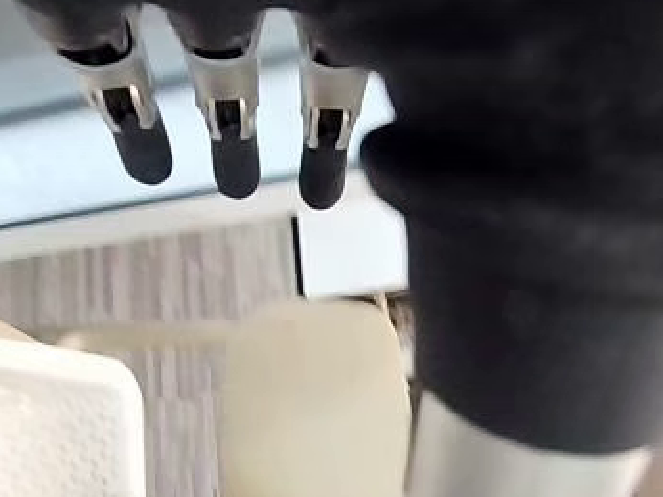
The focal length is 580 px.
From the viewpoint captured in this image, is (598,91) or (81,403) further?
(81,403)

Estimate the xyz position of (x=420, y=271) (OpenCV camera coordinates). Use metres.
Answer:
(0.011, 0.003, 0.072)

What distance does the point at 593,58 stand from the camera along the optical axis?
0.050 m

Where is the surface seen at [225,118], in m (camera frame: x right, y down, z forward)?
(-0.030, -0.036, 0.164)

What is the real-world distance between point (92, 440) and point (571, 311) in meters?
0.424

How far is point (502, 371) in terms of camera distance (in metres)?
0.071

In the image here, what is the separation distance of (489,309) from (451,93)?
25 millimetres

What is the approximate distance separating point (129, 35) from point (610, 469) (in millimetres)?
111

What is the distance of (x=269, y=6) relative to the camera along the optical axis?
0.246 feet

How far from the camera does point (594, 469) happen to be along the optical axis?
0.244 ft

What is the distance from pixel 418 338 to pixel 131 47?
0.288ft

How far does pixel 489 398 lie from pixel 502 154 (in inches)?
1.26

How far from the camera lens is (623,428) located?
71 mm

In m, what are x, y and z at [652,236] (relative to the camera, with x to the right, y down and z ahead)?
(0.030, -0.001, 0.057)

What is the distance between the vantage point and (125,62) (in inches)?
5.10

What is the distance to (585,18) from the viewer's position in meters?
0.048

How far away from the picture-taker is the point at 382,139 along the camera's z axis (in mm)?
68

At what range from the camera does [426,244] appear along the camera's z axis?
67mm
